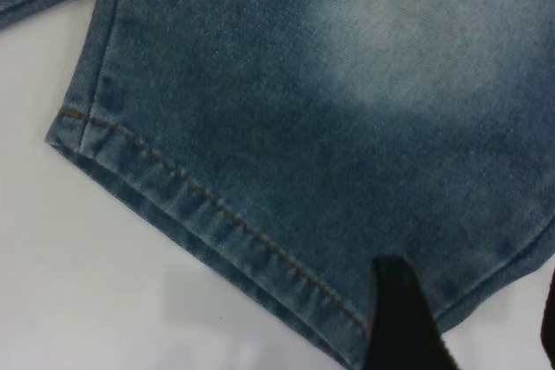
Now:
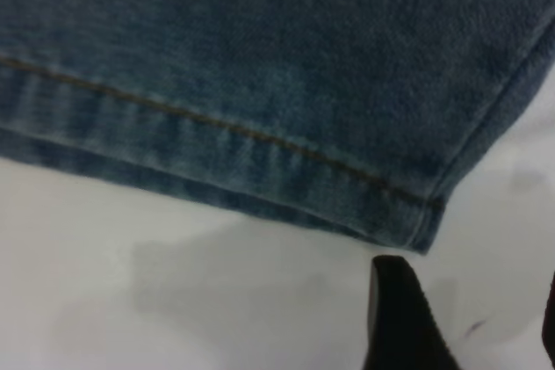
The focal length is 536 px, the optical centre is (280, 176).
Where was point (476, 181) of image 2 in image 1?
hidden
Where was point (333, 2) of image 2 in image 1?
[378, 222]
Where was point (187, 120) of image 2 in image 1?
[274, 256]
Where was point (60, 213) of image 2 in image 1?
[175, 284]
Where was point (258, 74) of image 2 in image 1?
[324, 244]
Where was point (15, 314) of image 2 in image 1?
[116, 339]
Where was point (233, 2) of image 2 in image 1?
[325, 204]
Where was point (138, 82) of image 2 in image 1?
[257, 226]
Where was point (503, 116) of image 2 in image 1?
[453, 317]
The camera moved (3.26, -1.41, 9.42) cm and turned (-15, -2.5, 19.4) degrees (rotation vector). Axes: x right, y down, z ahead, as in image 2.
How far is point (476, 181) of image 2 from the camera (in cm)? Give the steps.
Same point in image 1: hidden, so can't triangulate
Depth by eye ≈ 15.3 cm
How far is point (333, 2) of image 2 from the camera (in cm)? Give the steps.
Same point in image 1: (378, 222)
Lens distortion: small
With the camera's turn undone = (378, 222) rotated by (15, 2.5, -19.4) degrees = (390, 42)
Shift in x = 390 - 333 = 57 px
Pixels from centre = 390 - 280 = 110 px
Depth = (focal length * move right - pixels from centre * move ahead) / shift = (536 * 3.26 - 110 * 9.42) / 57 = (1747.36 - 1036.2) / 57 = 711.16 / 57 = 12.5 cm
